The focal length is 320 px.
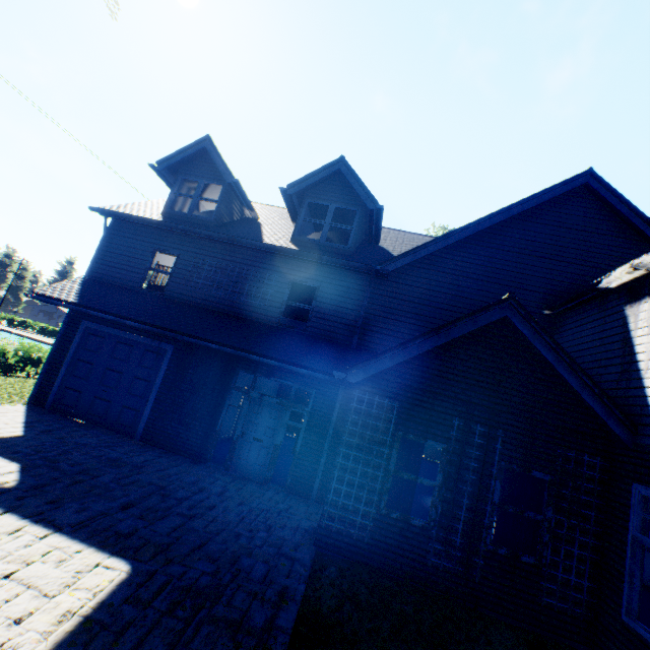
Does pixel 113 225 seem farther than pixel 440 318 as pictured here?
Yes

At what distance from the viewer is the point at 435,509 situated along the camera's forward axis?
627 cm

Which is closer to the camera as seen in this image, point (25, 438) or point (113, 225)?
point (25, 438)

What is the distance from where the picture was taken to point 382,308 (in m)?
9.91

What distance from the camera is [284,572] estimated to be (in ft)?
17.1

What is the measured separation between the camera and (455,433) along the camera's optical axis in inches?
259

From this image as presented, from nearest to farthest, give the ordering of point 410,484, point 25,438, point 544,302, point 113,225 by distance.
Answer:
point 410,484 → point 25,438 → point 544,302 → point 113,225

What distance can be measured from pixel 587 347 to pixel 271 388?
14.4 m

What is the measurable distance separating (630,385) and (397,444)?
4488 millimetres

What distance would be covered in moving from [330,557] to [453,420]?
360 cm

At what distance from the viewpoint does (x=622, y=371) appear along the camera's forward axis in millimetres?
6402

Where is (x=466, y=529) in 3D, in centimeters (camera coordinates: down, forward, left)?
(388, 616, -269)

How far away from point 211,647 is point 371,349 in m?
7.20

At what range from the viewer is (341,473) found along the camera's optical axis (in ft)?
21.7

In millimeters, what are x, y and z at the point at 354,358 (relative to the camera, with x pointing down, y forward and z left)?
(930, 9156, -844)

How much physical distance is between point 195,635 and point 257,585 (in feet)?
3.92

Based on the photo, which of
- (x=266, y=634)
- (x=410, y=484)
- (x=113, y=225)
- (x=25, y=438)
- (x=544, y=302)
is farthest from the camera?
(x=113, y=225)

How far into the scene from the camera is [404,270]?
10109 millimetres

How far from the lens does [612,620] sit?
5.29m

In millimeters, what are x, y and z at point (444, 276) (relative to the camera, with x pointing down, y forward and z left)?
(-1474, 9930, -3646)

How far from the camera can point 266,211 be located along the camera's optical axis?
50.7 feet

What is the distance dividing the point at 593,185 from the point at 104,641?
1411 cm

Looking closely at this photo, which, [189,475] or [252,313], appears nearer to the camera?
[189,475]
